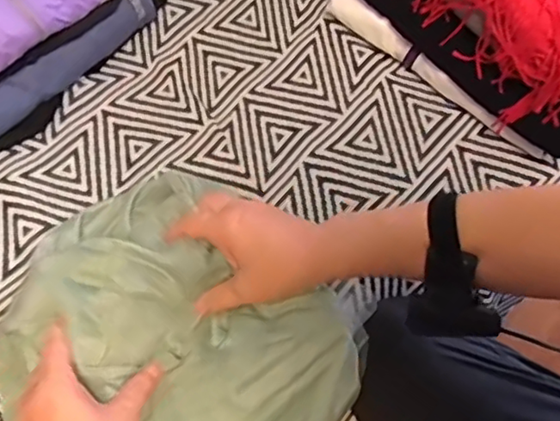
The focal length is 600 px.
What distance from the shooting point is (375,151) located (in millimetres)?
669

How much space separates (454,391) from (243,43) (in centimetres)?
47.1

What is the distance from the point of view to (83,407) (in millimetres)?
459

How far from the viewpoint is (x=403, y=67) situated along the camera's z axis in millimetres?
702

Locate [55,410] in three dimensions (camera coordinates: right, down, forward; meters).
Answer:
(-0.159, 0.142, 0.450)

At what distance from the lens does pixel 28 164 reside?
0.678m

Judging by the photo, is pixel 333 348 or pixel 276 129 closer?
pixel 333 348

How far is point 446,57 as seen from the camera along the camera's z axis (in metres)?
0.636

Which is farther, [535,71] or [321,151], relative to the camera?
[321,151]

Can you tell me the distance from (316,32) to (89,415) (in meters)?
0.493

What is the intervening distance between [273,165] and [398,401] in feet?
0.944

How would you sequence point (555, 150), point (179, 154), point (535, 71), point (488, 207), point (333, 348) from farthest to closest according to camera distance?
point (179, 154), point (555, 150), point (535, 71), point (333, 348), point (488, 207)

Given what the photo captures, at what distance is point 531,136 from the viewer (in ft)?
2.029

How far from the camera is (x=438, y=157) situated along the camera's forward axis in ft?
2.178

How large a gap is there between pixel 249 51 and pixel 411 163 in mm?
247

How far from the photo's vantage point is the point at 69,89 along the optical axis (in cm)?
71.0

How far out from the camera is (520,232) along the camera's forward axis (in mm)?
398

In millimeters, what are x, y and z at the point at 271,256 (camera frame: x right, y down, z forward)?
(-6, 37, 495)

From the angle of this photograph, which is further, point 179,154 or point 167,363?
point 179,154

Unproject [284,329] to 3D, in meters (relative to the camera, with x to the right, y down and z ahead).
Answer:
(0.005, 0.096, 0.500)

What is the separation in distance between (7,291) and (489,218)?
46.4 cm

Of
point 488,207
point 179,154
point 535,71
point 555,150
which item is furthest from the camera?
point 179,154

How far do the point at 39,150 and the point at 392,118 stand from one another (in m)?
0.402
